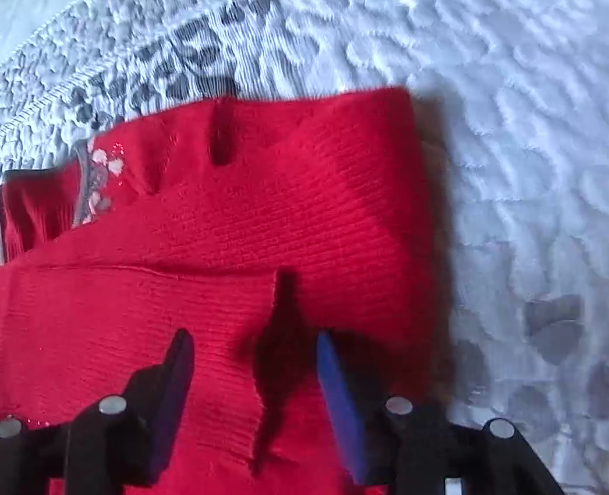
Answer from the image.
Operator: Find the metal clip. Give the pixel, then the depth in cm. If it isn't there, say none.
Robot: none
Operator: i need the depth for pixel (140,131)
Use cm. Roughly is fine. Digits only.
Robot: 19
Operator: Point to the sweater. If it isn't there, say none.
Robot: (194,231)
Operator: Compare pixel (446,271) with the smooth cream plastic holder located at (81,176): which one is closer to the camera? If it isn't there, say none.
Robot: none
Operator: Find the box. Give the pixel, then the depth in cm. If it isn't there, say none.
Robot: none
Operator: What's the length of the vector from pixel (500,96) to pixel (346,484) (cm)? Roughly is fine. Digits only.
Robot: 17
